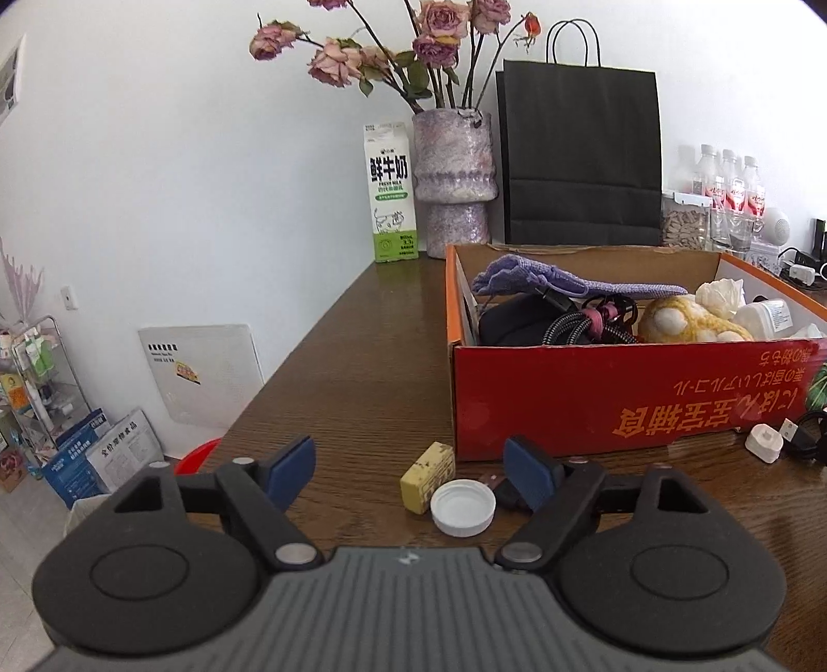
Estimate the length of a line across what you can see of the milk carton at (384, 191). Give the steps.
Physical size ≈ 7.0 cm
Edges: (368, 193), (412, 189)
Size in the image = √((412 - 368)² + (193 - 189)²) = 44 px
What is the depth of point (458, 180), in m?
0.530
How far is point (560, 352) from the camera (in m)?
0.161
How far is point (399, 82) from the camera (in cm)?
48.3
